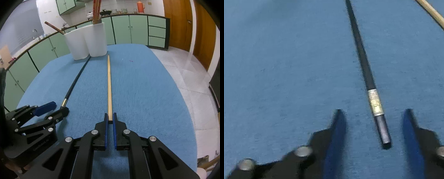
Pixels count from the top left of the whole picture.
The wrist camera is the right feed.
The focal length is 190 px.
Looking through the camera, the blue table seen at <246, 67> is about 169 millimeters away.
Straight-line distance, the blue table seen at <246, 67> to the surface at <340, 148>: 118 millimeters.
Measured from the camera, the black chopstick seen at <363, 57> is 145 millimeters away.
